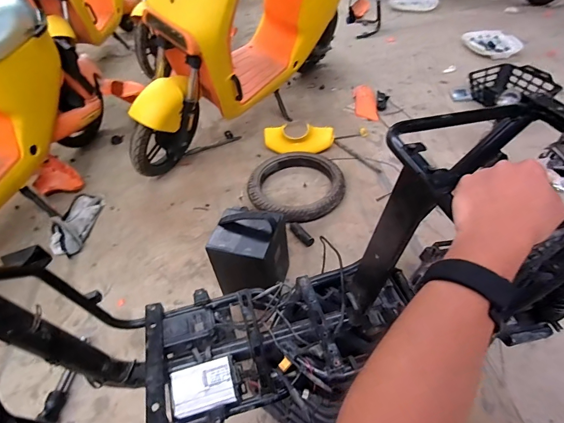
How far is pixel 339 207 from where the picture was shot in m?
1.227

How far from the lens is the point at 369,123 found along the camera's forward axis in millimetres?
1579

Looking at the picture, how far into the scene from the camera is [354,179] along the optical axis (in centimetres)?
130.2

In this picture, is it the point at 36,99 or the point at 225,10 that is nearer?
the point at 225,10

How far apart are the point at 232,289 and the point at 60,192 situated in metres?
0.987

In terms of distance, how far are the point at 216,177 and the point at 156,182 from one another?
254 millimetres

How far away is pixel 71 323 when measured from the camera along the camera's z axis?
938mm

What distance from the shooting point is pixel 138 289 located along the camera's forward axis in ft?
3.379

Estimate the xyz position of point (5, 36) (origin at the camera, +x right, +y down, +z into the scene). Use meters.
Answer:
(-0.868, -0.549, 1.030)

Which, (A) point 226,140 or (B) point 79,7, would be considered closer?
(A) point 226,140

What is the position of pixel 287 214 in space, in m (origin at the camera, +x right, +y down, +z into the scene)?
(0.018, 0.010, 1.150)

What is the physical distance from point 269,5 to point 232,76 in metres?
0.518

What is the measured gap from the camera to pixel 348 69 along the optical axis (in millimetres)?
2033

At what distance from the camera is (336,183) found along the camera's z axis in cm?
123.8

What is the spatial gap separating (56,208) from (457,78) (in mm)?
2047

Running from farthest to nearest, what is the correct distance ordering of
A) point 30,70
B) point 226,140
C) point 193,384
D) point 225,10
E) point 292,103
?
point 292,103 > point 226,140 > point 30,70 > point 225,10 > point 193,384

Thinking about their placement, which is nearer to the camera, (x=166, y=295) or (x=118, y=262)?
(x=166, y=295)

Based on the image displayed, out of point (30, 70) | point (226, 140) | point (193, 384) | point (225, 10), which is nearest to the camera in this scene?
point (193, 384)

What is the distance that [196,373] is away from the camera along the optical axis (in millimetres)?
546

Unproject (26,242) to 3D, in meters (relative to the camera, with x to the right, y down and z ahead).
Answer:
(-0.974, 0.119, 1.226)

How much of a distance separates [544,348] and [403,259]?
0.397m

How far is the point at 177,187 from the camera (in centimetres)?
137.8

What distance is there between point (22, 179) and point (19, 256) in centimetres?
95.0
